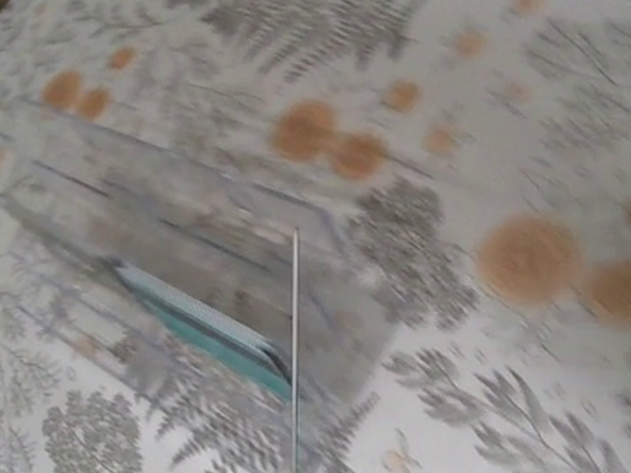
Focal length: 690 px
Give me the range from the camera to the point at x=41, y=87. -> 516 mm.
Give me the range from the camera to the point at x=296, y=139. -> 389 mm.
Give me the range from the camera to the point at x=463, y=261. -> 317 mm.
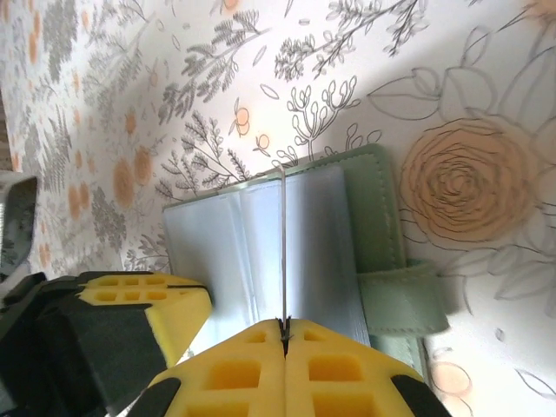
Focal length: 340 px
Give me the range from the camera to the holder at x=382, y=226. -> 120 mm.
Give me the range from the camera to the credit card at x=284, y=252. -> 149 mm.
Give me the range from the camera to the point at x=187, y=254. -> 210 mm.
